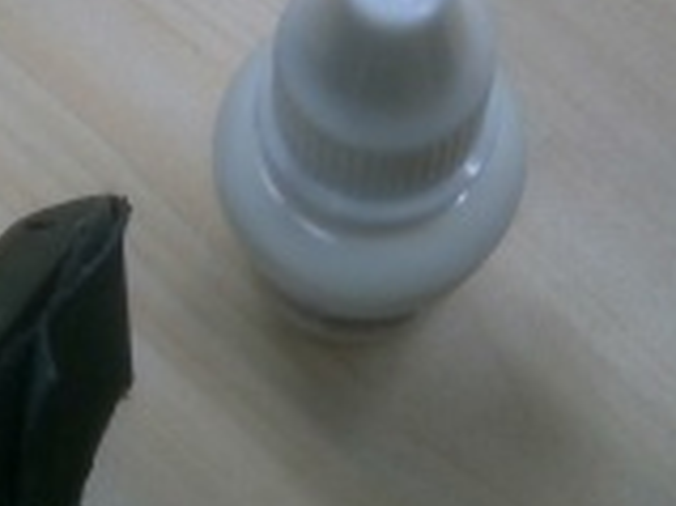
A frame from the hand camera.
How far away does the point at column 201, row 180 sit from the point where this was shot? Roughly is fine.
14 centimetres or so.
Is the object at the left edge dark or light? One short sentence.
The object at the left edge is dark.
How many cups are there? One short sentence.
There are no cups in view.
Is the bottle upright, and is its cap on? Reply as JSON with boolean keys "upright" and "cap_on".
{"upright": true, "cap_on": true}
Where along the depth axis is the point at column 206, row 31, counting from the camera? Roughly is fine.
That's 14 centimetres.
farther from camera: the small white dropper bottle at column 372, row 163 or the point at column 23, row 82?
The point at column 23, row 82, by depth.
